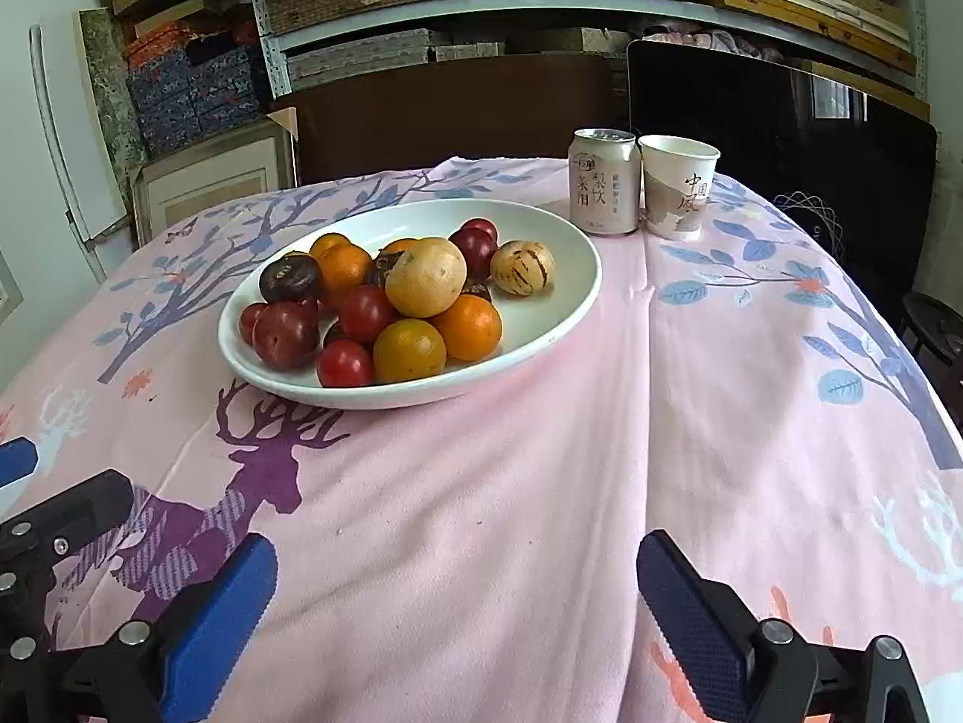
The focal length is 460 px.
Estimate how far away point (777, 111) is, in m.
0.70
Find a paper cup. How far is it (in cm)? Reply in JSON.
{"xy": [676, 164], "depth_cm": 29.9}
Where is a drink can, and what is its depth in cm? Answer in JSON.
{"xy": [606, 158], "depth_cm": 31.9}
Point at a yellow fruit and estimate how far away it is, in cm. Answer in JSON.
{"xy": [428, 275], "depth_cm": 21.6}
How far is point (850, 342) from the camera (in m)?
0.22
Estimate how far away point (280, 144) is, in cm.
100.9
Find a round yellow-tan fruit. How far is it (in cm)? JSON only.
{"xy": [523, 265], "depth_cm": 27.1}
